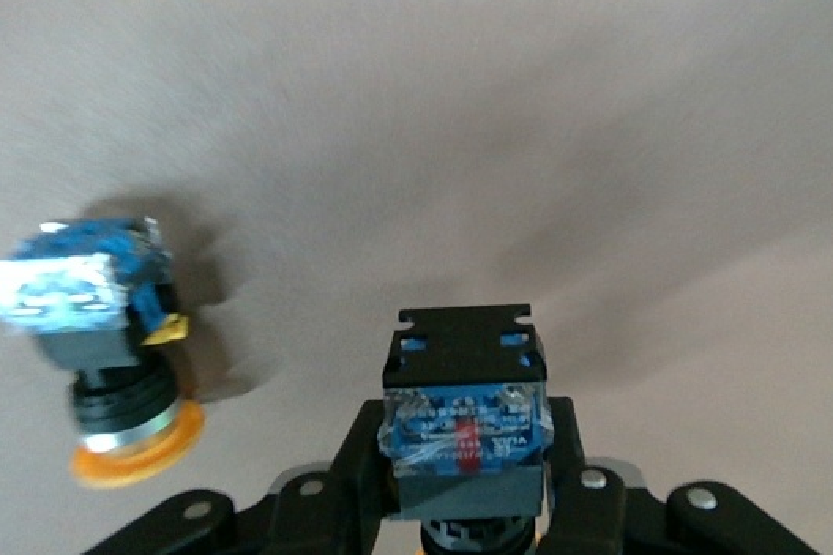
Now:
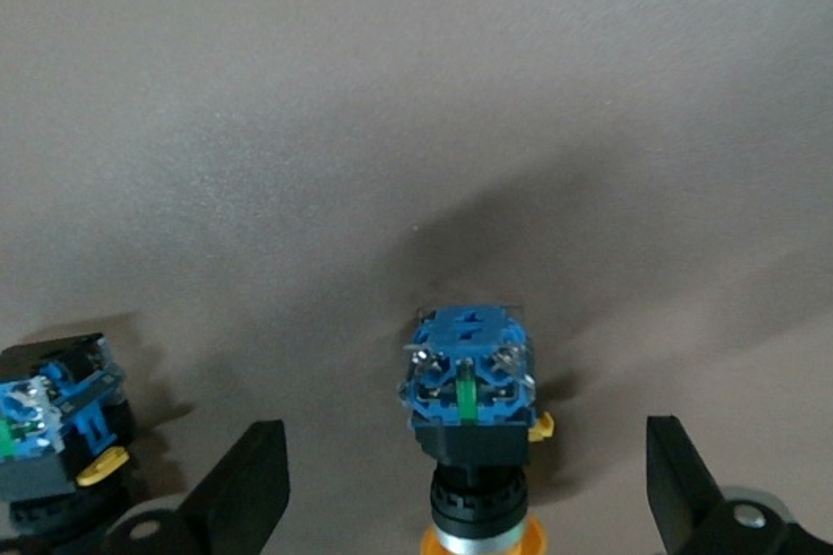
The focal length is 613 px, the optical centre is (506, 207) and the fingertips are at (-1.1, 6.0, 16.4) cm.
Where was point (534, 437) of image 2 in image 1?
[157, 340]
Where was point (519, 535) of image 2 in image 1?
[166, 423]
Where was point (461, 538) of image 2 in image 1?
[102, 433]
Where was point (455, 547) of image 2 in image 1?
[98, 443]
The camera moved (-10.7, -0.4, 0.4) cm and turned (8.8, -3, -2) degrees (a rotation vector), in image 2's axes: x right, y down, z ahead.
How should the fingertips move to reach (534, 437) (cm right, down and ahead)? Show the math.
Same point in image 1: (157, 340)
Lens distortion: small
Corrected for the turn = (157, 340) rotated by (-8.8, 3, 2) degrees = (178, 425)
Shift in x = 178 − 534 = -356 px
Pixels from centre = 178 − 506 = -328 px
Depth = (focal length × move right − pixels from centre × move ahead) ÷ shift = (613 × (-10.7) − (-328) × 0.4) ÷ (-356) = (-6559.1 − (-131.2)) ÷ (-356) = -6427.9 ÷ (-356) = 18.1 cm
Right of the camera = (x − centre x) × depth ÷ focal length = (534 − 506) × 18.1 ÷ 613 = 0.8 cm
Down from the camera = (y − centre y) × depth ÷ focal length = (437 − 207) × 18.1 ÷ 613 = 6.8 cm
From the fingertips = (right, down, depth) − fingertips = (0.8, 6.8, 18.1) − (-1.1, 6.0, 16.4) = (1.9, 0.8, 1.7) cm
If I closed now, would that point be between the fingertips? no
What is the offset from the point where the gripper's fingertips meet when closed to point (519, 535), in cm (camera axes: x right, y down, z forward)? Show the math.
Same point in image 1: (166, 423)
Lens distortion: small
Corrected for the turn = (166, 423) rotated by (-8.8, 3, 2) degrees = (177, 515)
Shift in x = 177 − 519 = -342 px
Pixels from centre = 177 − 506 = -329 px
Depth = (focal length × move right − pixels from centre × move ahead) ÷ shift = (613 × (-10.7) − (-329) × 0.4) ÷ (-342) = (-6559.1 − (-131.6)) ÷ (-342) = -6427.5 ÷ (-342) = 18.8 cm
Right of the camera = (x − centre x) × depth ÷ focal length = (519 − 506) × 18.8 ÷ 613 = 0.4 cm
Down from the camera = (y − centre y) × depth ÷ focal length = (535 − 207) × 18.8 ÷ 613 = 10.1 cm
From the fingertips = (right, down, depth) − fingertips = (0.4, 10.1, 18.8) − (-1.1, 6.0, 16.4) = (1.5, 4.1, 2.4) cm
If I closed now, would that point be between the fingertips? no
